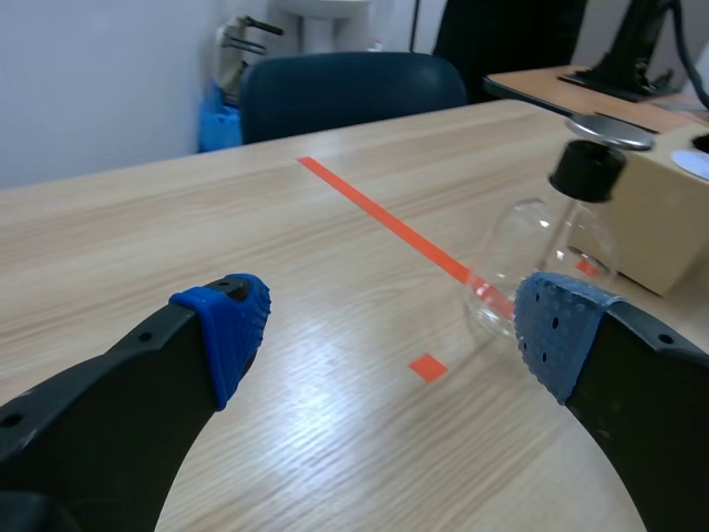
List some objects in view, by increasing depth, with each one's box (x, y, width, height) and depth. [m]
1. clear bottle: [465, 115, 189, 222], 0.285 m
2. beige box: [592, 124, 117, 171], 0.365 m
3. dark blue chair: [239, 52, 228, 92], 0.602 m
4. black monitor stand: [559, 0, 117, 102], 0.961 m
5. blue plastic bag: [199, 84, 44, 69], 1.836 m

